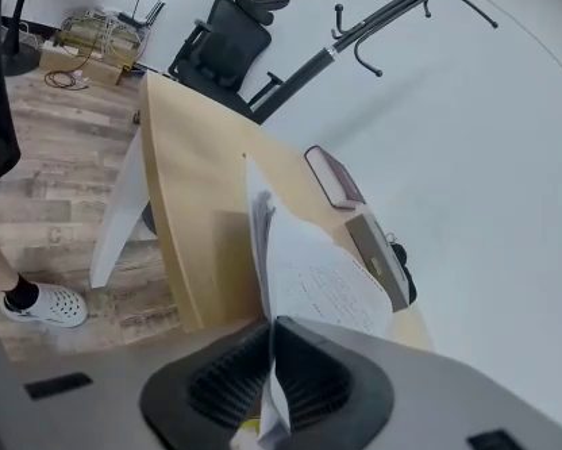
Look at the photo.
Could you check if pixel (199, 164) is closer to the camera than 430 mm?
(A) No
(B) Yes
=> (B)
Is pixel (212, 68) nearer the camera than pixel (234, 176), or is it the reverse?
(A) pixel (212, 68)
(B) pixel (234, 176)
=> (B)
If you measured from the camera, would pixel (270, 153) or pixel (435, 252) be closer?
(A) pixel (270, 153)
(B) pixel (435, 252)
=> (A)
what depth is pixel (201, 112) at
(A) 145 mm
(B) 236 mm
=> (B)
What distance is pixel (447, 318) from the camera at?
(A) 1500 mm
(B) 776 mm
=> (B)
